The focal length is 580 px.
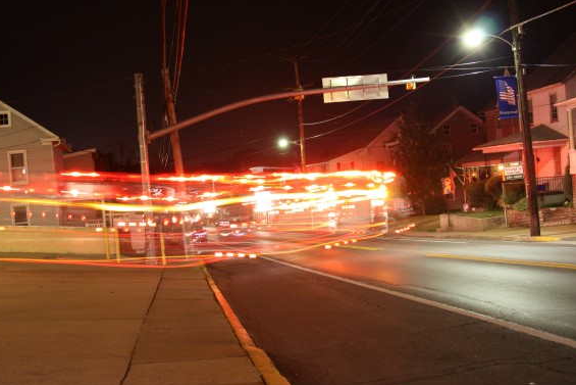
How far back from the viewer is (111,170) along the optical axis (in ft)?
200

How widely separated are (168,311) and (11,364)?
178 inches

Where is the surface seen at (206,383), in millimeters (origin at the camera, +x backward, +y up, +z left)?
(-5960, -1969, 842)

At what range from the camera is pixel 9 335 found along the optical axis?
7.69 meters

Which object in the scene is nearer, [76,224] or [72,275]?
[72,275]

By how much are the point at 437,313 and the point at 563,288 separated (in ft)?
8.92

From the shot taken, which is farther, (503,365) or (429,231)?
(429,231)

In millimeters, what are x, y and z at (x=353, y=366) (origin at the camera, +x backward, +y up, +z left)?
(-7003, -2095, -789)

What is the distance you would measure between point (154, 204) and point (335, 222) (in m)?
14.7

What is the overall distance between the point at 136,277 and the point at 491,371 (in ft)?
41.0

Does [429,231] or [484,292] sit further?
[429,231]

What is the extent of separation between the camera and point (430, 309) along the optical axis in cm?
998

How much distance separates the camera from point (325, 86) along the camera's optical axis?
57.6 feet

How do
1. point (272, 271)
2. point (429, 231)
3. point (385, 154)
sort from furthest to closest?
point (385, 154) → point (429, 231) → point (272, 271)

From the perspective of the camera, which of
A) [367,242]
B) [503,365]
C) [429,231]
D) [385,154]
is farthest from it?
[385,154]

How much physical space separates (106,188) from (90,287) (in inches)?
1075

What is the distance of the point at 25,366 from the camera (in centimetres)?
626

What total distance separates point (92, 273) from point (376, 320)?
10609mm

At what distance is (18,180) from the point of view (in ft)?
108

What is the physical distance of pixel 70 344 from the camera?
740 centimetres

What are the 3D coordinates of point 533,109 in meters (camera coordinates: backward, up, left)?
(-36.77, 5.18, -15.43)

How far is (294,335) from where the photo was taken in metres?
9.04

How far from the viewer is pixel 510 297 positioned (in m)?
10.3
